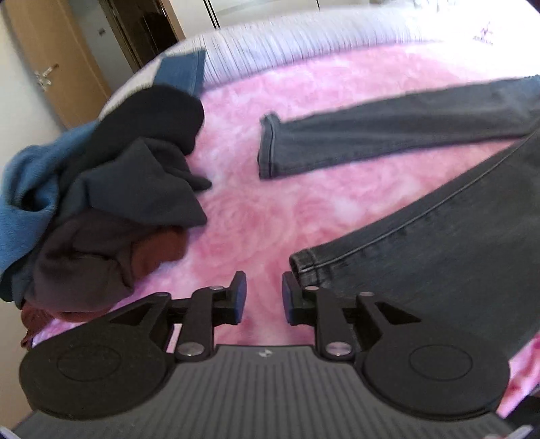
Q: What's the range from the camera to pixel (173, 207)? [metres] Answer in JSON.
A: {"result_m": 0.233}
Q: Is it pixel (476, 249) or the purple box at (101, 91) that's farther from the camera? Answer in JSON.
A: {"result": null}
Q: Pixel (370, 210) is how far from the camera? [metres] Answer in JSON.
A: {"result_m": 0.227}
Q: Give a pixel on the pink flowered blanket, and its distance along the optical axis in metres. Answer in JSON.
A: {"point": [263, 209], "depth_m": 0.267}
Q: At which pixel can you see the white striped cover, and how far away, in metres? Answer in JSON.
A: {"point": [304, 44], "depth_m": 0.585}
